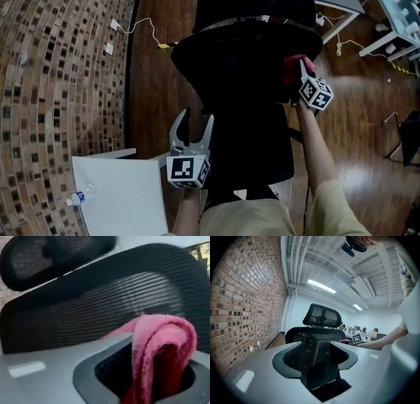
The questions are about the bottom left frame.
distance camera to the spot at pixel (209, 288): 8 centimetres
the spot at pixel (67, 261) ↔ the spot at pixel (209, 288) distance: 25 centimetres
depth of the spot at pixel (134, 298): 14 centimetres
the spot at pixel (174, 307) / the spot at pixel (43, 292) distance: 25 centimetres
